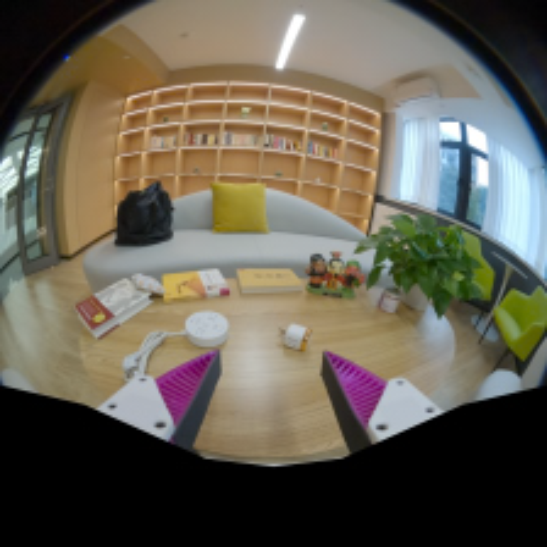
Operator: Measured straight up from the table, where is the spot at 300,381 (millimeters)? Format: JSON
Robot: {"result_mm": 0}
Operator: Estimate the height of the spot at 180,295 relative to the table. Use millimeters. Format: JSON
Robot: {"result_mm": 16}
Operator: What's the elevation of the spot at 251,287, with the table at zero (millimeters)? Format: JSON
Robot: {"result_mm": 19}
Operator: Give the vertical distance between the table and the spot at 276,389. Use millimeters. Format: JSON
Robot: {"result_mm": 0}
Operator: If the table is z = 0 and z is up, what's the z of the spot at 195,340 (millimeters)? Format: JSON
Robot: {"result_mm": 18}
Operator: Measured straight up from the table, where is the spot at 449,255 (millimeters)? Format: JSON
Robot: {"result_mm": 247}
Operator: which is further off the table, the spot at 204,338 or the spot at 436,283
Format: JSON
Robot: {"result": "spot at 436,283"}
